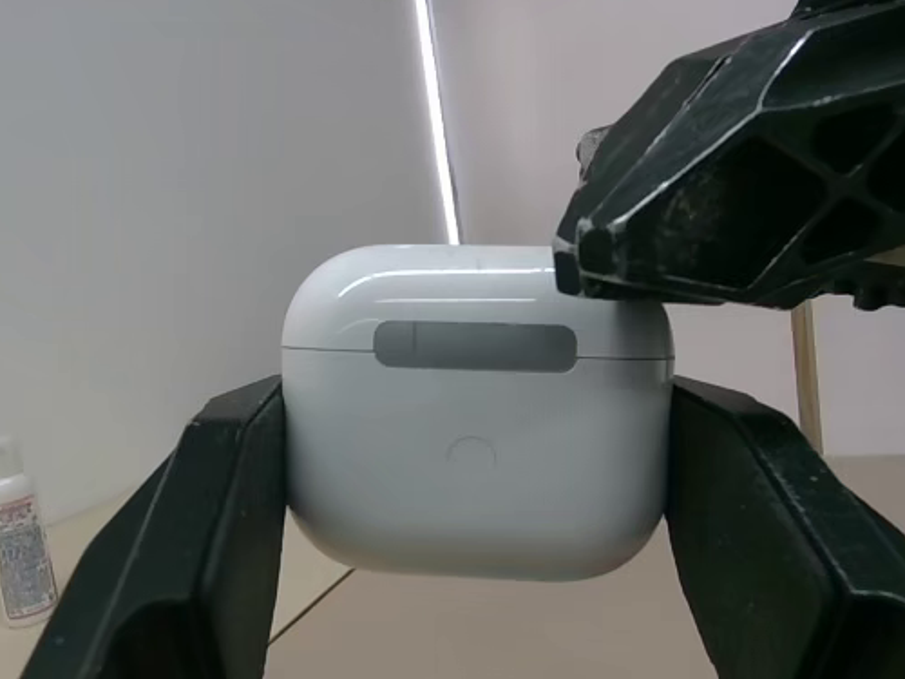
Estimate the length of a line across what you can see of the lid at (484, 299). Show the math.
Actual size ≈ 4.4 cm
Edges: (297, 294), (658, 305)
Size in pixels = √((658 - 297)² + (305 - 294)²) = 361 px
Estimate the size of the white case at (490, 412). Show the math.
Actual size ≈ 4.7 cm
Edges: (286, 412), (666, 412)
Size in pixels = 666 - 286 = 380 px
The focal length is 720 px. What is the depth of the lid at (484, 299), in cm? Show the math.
Distance = focal length × actual size / size in pixels = 720 × 4.4 / 361 = 8.8 cm
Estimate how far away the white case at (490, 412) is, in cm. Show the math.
Distance = focal length × actual size / size in pixels = 720 × 4.7 / 380 = 8.9 cm
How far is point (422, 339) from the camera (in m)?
0.087
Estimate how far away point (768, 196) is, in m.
0.067
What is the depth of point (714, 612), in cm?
7.7
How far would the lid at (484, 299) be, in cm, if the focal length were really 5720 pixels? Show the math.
Distance = focal length × actual size / size in pixels = 5720 × 4.4 / 361 = 69.7 cm
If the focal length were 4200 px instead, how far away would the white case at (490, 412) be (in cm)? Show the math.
Distance = focal length × actual size / size in pixels = 4200 × 4.7 / 380 = 51.9 cm
